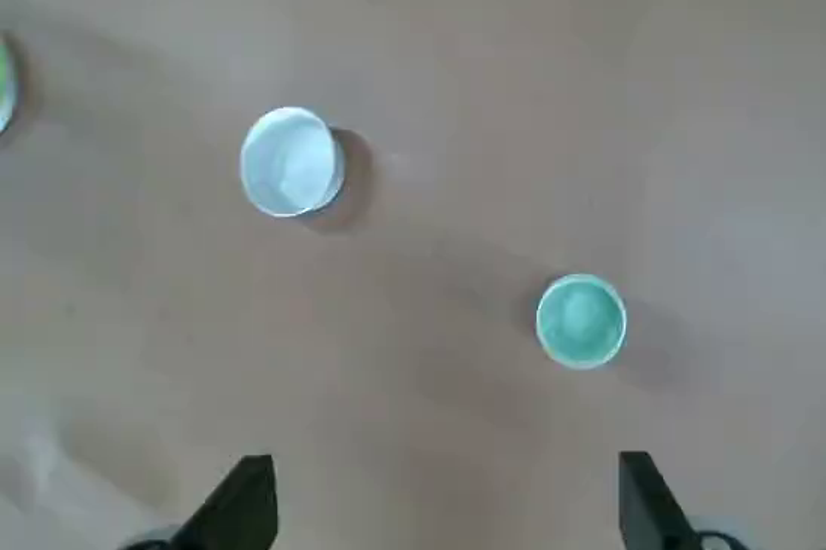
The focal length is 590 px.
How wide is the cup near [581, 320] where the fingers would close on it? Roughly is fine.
0.08 meters
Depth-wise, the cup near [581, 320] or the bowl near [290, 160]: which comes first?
the cup
